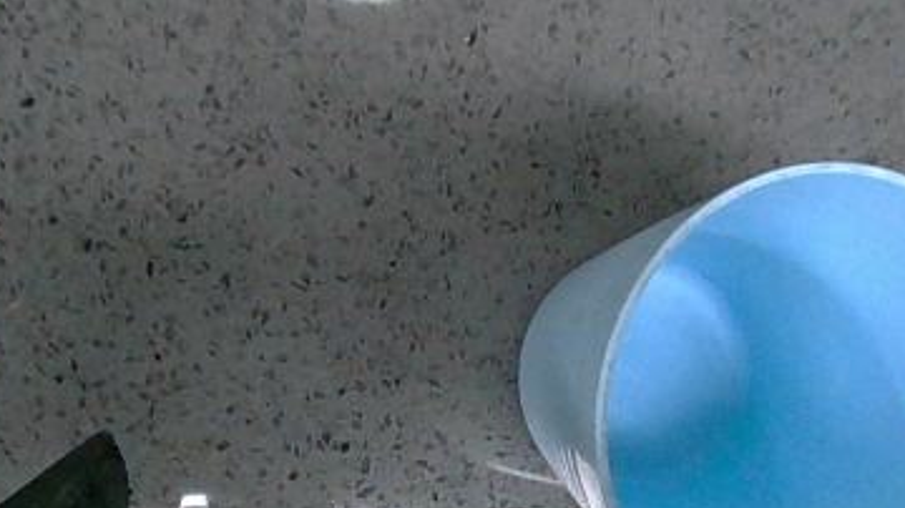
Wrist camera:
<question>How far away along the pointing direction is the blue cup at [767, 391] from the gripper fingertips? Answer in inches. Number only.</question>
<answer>4.1</answer>
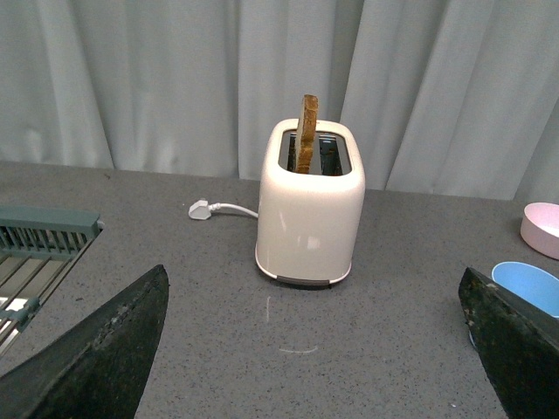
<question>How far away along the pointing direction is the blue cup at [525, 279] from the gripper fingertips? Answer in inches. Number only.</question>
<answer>9.2</answer>
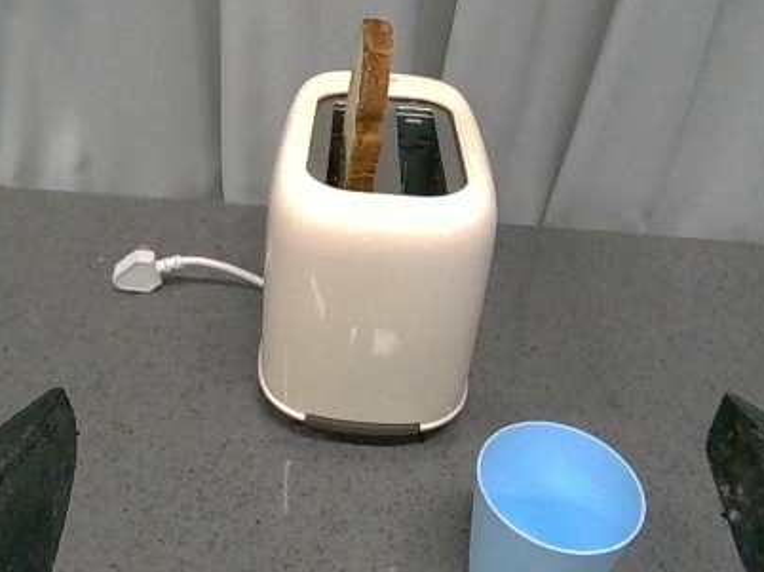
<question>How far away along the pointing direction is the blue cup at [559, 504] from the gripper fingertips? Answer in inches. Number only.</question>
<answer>8.2</answer>
